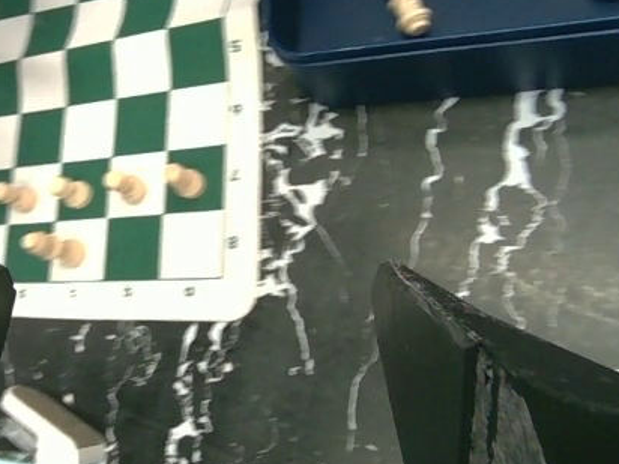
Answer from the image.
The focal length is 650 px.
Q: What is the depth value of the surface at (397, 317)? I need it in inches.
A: 5.2
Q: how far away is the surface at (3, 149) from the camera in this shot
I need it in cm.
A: 39.8
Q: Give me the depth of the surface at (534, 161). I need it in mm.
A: 311
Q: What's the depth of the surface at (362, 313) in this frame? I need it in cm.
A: 31.9
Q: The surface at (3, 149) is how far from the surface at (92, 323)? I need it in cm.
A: 13.5
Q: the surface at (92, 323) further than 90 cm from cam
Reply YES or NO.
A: NO
